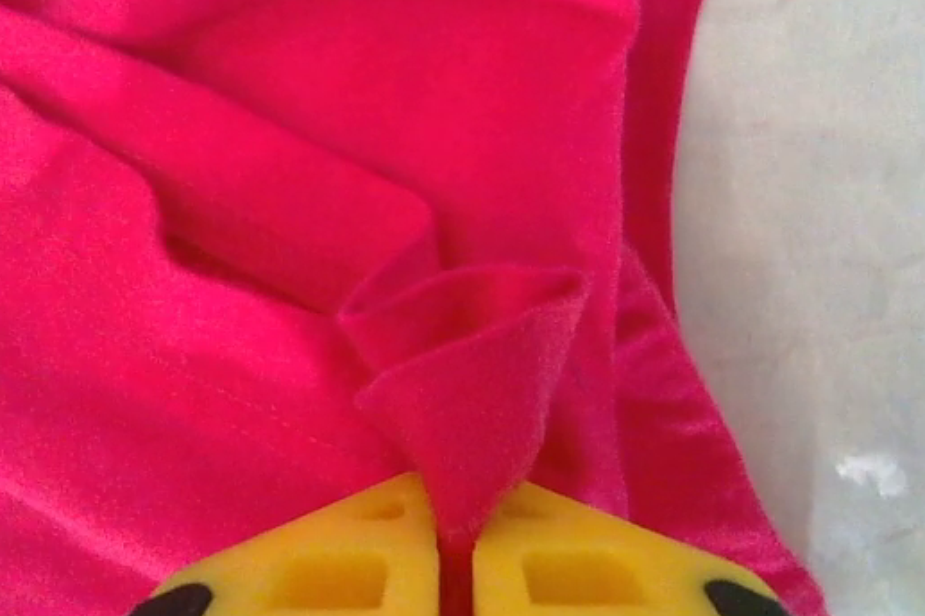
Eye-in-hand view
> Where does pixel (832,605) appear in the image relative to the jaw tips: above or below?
below
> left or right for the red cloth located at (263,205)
left
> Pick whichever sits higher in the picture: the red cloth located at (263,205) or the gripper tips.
the red cloth located at (263,205)
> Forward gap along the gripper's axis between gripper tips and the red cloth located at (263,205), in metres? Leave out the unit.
0.058
